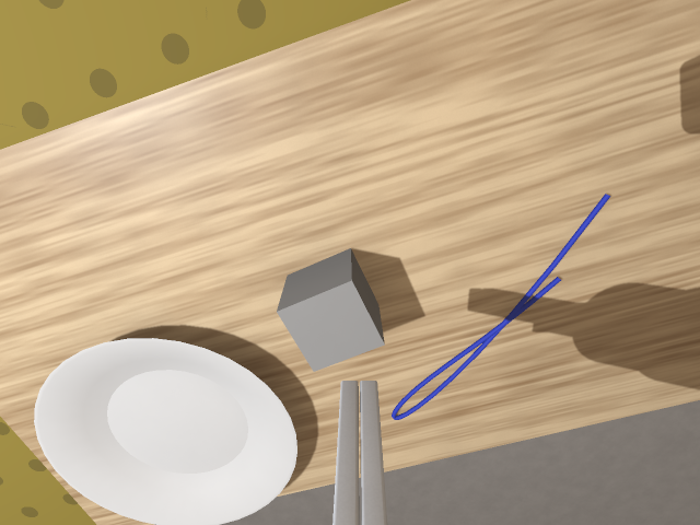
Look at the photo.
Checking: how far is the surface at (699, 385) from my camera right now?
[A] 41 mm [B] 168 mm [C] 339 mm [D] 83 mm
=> [C]
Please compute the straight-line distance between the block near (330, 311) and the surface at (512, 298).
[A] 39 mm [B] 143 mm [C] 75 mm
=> [B]
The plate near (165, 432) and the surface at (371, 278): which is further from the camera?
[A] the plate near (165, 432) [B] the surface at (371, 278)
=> [A]
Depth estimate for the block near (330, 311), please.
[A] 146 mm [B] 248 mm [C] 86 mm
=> [B]
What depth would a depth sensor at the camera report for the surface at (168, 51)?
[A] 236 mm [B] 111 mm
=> [A]
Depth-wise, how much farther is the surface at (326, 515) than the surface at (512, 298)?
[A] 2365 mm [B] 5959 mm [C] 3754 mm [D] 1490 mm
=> [D]
